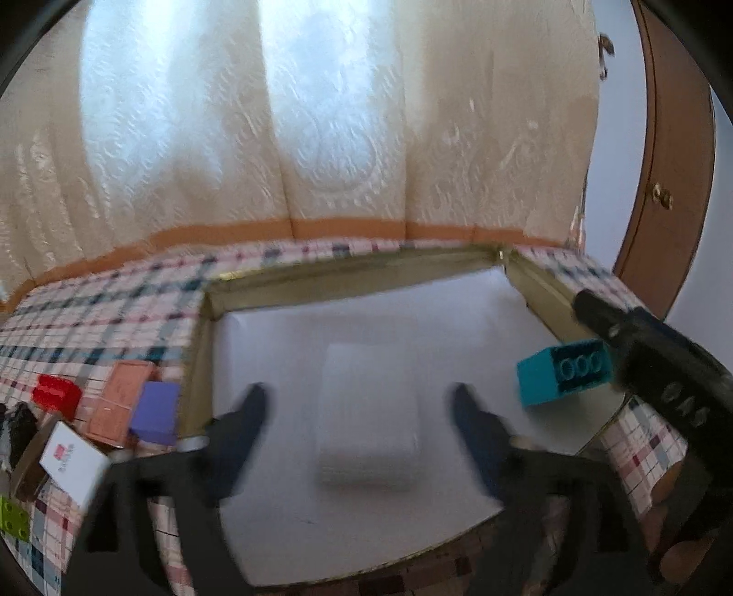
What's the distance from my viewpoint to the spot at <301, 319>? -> Estimated at 218 millimeters.
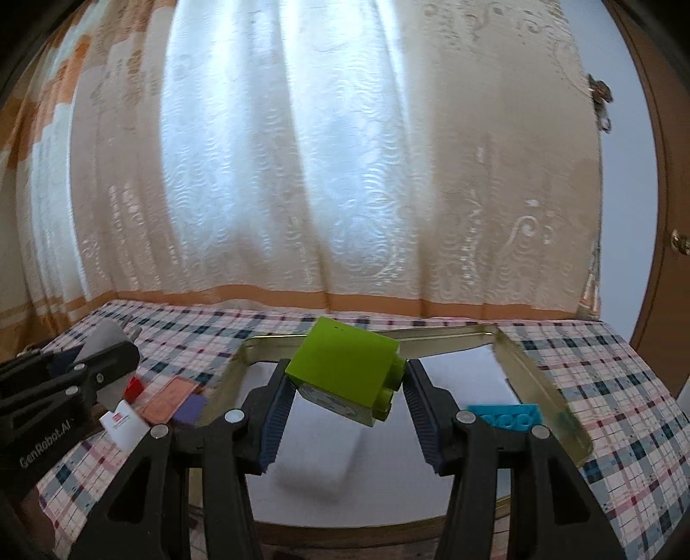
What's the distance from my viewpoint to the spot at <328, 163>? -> Estimated at 332 millimeters.
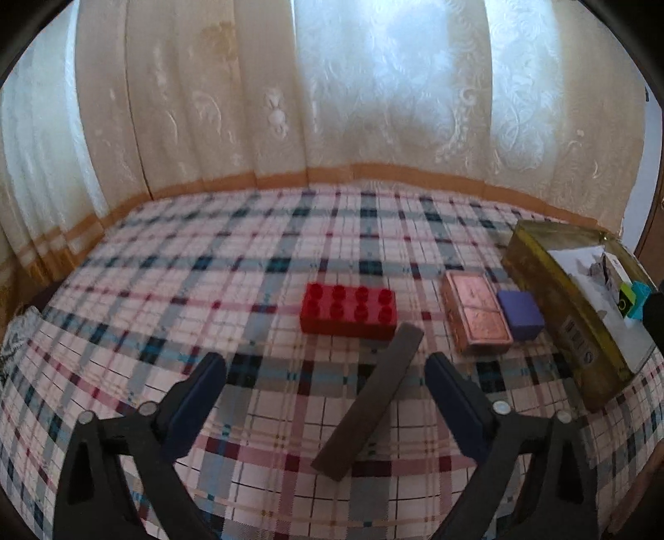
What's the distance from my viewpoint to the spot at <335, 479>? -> Estimated at 88 millimeters.
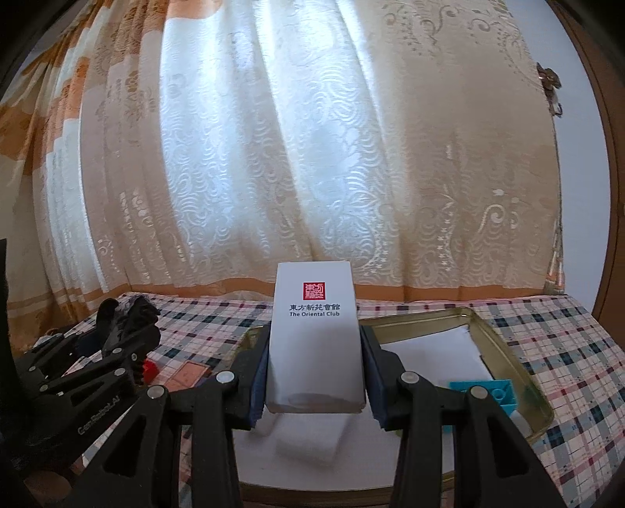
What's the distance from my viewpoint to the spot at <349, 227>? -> Estimated at 369 millimeters.
